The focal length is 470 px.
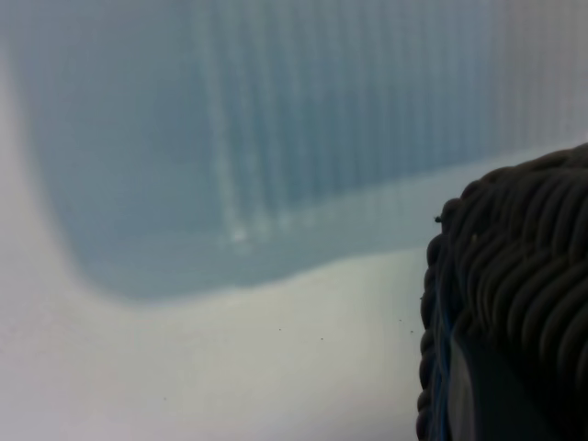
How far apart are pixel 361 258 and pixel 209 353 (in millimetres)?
98

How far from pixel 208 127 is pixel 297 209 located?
63mm

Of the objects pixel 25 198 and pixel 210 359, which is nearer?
pixel 25 198

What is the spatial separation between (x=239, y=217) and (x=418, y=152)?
10.5 centimetres

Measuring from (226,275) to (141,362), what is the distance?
0.060 meters

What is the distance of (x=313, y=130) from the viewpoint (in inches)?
9.17

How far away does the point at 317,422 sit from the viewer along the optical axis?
0.300 metres

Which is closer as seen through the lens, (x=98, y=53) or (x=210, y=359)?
(x=98, y=53)

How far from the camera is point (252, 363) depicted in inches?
10.44

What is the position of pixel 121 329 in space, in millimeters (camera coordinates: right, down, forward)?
(-85, 58, 227)

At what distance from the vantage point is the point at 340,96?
0.763 ft

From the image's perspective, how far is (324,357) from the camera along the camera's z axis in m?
0.285

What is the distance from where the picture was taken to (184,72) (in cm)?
20.0

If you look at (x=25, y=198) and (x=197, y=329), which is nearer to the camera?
(x=25, y=198)

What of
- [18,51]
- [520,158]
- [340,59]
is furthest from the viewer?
[520,158]

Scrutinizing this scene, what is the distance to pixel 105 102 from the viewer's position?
0.192 metres

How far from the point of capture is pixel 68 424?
0.233m

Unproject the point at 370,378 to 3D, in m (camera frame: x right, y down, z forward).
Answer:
(0.045, 0.109, 0.306)

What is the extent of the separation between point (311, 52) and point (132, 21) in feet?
0.256

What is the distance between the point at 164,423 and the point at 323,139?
17.2cm

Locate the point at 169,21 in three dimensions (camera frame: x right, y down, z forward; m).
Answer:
(-0.052, -0.075, 0.192)

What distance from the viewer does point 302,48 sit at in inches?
8.55

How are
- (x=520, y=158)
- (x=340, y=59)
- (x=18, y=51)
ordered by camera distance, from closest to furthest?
(x=18, y=51) → (x=340, y=59) → (x=520, y=158)
